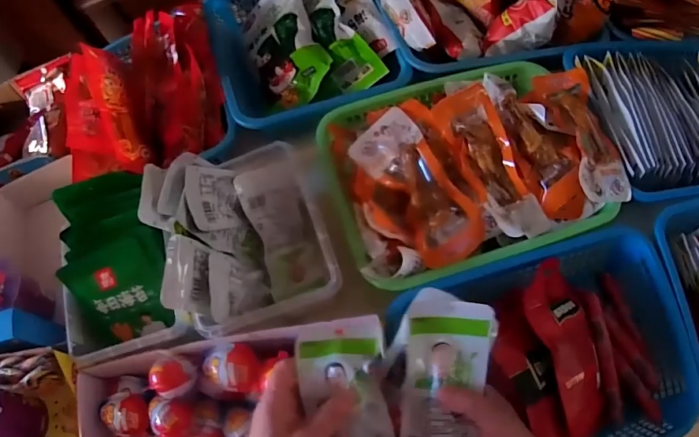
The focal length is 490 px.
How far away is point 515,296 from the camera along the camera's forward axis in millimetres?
469

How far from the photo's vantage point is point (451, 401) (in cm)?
36.7

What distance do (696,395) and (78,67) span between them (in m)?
0.963

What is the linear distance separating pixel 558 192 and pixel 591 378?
0.209 m

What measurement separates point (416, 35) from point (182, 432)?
1.858ft

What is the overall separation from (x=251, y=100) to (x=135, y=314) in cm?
34.4

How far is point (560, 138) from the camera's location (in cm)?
55.4

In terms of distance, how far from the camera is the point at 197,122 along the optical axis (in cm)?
64.4

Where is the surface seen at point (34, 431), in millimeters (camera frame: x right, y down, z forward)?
(-409, 273, 493)

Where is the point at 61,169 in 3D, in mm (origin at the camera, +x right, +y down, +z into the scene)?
(-434, -85, 646)

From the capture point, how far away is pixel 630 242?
494 millimetres

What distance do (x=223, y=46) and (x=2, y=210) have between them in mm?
445

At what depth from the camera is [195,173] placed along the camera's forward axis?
1.668 ft

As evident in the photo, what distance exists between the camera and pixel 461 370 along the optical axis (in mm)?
387

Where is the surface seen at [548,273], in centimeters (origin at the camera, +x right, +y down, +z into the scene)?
(22.4, 5.6, 51.2)

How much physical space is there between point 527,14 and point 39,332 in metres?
0.752

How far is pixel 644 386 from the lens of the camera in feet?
1.514

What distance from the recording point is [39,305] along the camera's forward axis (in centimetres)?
61.0
